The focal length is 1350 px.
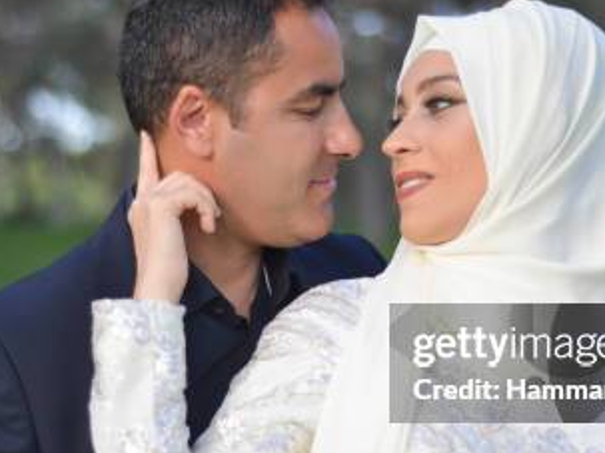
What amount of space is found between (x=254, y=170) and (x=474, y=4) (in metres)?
21.4

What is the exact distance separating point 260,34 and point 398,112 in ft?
1.57

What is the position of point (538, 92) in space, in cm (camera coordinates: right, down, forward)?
(44, -25, 251)

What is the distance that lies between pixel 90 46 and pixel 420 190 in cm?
3558

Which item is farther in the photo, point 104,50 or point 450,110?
point 104,50

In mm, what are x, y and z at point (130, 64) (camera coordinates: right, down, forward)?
(-409, -385, 3215)

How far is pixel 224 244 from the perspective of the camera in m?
3.19

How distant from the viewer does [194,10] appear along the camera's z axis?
10.3ft

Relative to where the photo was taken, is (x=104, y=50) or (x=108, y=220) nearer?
(x=108, y=220)

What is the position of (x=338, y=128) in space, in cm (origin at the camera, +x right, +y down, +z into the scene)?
(8, -23, 319)

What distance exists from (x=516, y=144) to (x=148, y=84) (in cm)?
104

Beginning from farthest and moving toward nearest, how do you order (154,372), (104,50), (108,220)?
(104,50)
(108,220)
(154,372)

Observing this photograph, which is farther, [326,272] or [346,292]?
[326,272]

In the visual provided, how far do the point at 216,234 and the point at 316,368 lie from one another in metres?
0.73

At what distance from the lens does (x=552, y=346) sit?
2532 mm

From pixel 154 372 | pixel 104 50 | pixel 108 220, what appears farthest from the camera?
pixel 104 50

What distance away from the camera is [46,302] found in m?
2.79

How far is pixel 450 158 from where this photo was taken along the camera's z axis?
2564mm

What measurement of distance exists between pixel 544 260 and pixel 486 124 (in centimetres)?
28

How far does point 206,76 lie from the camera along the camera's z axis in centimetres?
310

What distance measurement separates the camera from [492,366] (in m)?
2.51

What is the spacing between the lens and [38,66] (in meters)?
38.5

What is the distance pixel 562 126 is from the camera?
8.23ft
